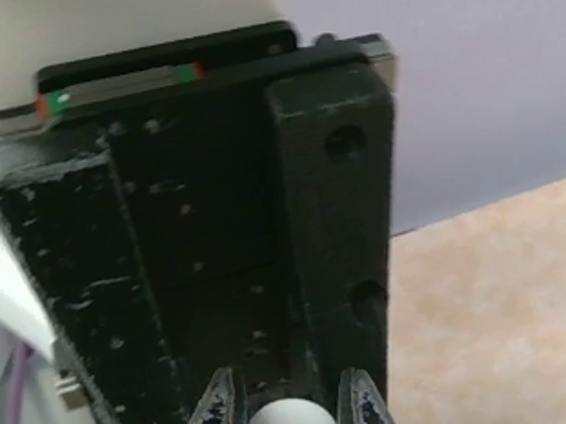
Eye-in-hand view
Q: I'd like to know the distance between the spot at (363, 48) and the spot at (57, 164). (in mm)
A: 60 mm.
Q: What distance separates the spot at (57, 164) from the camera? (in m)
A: 0.130 m.
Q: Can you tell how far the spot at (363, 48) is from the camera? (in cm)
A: 15.1 cm.
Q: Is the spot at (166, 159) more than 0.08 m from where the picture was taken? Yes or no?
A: Yes.
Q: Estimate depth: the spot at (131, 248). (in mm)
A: 140 mm.
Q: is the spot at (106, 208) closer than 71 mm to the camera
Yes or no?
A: No.
